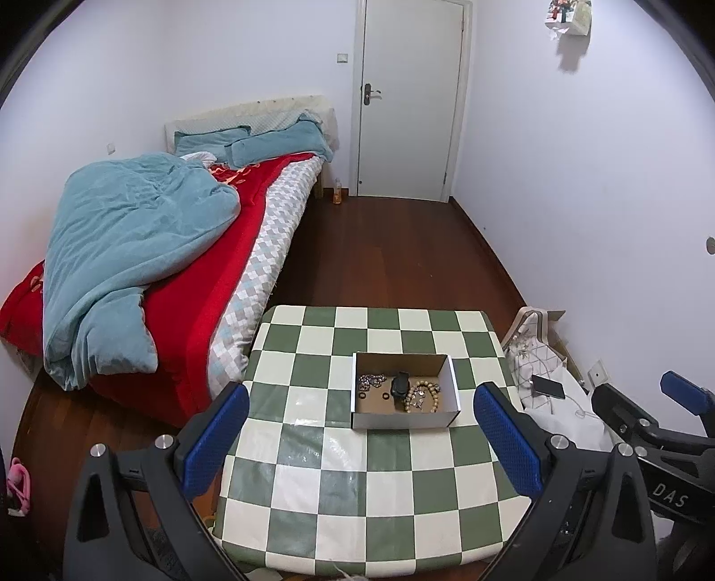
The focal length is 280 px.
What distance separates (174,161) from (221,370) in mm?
1212

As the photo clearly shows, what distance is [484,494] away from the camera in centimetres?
34.6

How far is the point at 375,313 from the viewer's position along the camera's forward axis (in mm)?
654

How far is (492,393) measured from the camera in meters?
0.096

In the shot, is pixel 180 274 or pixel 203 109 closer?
pixel 180 274

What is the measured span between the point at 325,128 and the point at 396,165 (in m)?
0.688

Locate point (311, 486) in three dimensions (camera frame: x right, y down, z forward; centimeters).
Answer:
(-7.7, 29.1, 36.1)

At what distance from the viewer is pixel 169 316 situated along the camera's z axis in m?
0.530

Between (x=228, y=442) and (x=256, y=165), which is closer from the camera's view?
(x=228, y=442)

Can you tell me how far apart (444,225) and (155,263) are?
6.436 feet

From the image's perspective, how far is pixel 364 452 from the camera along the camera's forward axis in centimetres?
41.3

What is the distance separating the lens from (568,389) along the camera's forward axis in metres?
0.745

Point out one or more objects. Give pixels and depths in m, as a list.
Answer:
- box (405, 393): 0.445 m
- checkered desk (358, 483): 0.370 m

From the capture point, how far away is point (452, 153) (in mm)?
2048

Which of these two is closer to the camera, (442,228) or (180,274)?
(180,274)

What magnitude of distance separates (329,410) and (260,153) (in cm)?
178.8

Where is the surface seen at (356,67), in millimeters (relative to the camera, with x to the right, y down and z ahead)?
(-27, -1821, 1531)

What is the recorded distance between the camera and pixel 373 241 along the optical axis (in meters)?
1.779
